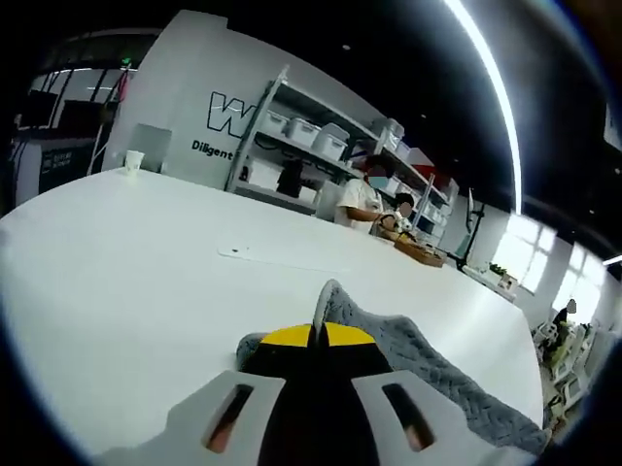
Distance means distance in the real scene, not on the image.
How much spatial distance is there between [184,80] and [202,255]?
2.385m

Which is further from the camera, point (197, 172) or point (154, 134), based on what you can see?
point (197, 172)

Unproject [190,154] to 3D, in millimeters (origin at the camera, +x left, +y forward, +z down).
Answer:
(1446, 1973, -918)

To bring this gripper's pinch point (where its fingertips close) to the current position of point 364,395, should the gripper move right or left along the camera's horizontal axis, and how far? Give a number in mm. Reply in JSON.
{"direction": "right", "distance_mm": 18}

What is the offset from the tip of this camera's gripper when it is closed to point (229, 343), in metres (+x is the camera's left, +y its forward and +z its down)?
(0.072, 0.027, 0.046)

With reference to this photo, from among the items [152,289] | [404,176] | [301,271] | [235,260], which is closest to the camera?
[152,289]

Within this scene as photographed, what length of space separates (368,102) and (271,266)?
11.376 feet

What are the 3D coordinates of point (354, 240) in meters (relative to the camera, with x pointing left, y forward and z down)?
(-0.169, 0.870, 0.030)

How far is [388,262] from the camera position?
71.1cm

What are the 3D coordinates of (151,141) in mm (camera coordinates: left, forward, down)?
(1637, 1419, -922)

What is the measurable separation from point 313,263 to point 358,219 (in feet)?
3.415

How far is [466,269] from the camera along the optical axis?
2441 millimetres

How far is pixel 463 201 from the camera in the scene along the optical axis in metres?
4.573

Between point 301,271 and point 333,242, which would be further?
point 333,242

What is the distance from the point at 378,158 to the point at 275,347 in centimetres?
165.1

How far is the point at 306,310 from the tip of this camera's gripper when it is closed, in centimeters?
13.7

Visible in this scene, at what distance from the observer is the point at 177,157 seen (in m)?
1.892

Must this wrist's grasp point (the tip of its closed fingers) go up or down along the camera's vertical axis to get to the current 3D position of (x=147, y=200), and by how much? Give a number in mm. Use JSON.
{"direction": "up", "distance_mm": 127}

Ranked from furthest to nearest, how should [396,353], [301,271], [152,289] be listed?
[301,271] → [396,353] → [152,289]

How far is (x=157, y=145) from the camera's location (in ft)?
4.854

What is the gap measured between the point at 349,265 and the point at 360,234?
25.45 inches

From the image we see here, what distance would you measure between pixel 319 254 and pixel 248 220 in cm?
21.2

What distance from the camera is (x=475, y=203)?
442.9 centimetres

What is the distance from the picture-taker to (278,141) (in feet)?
6.609

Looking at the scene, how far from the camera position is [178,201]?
0.446m

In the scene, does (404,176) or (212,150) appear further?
(404,176)

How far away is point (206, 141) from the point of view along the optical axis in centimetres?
200.6
